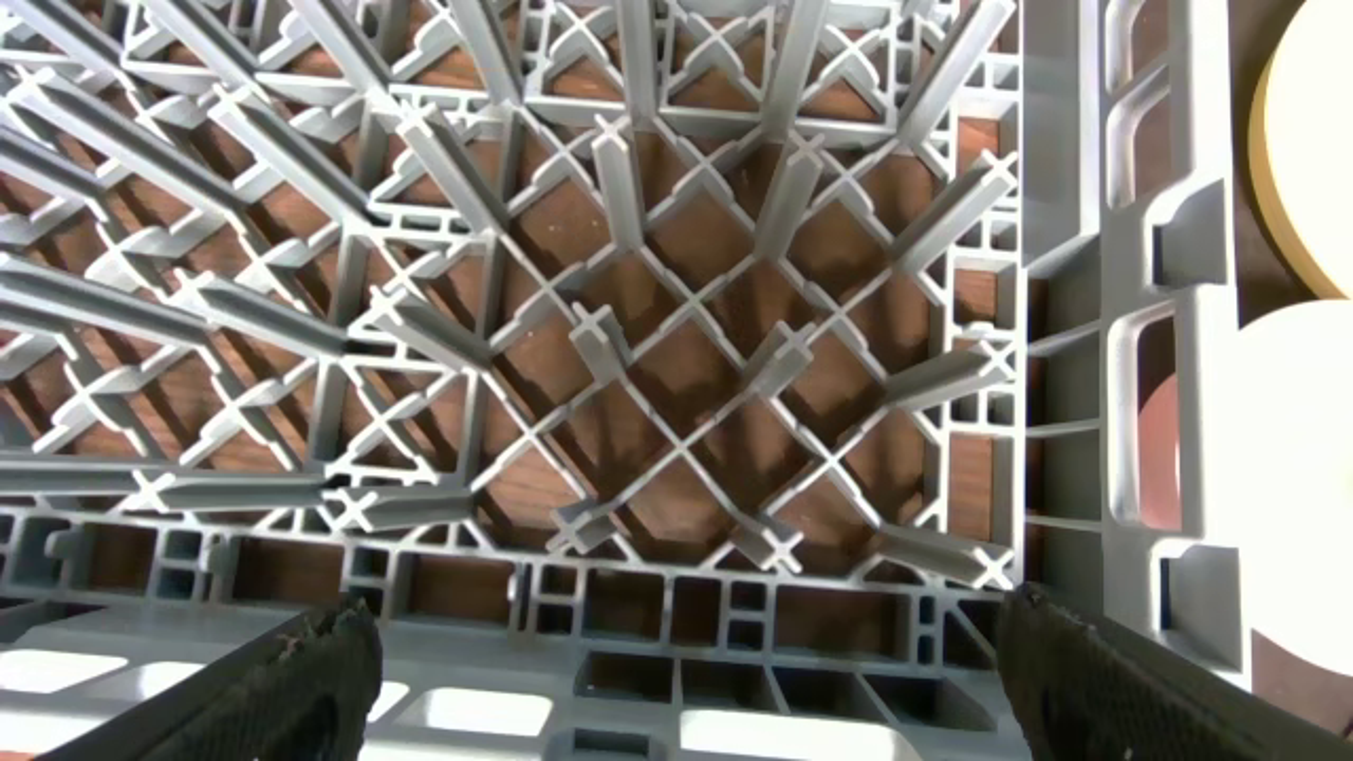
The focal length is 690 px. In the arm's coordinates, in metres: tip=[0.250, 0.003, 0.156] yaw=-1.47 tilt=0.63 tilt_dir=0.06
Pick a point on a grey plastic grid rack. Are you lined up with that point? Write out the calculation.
Grey plastic grid rack: pixel (134, 72)
Where the gripper would land if lowered vertically: (665, 547)
Offset right in the image ~ -0.217 m
Offset up in the image ~ 0.184 m
Image right, in the arm's axes = (cos(yaw), sin(yaw)) = (cos(-1.47), sin(-1.47)) = (0.101, -0.995)
Image up, in the arm's axes = (-sin(yaw), cos(yaw)) = (0.995, 0.101)
Move = offset right * image right + offset up * image up = -0.217 * (0.101, -0.995) + 0.184 * (0.995, 0.101) = (0.161, 0.234) m
Target = tip + move = (0.250, 0.003) + (0.161, 0.234) = (0.411, 0.237) m
Distance to move = sqrt(0.161**2 + 0.234**2) = 0.284 m
Lined up (within 0.02 m)? 0.284 >= 0.02, so no
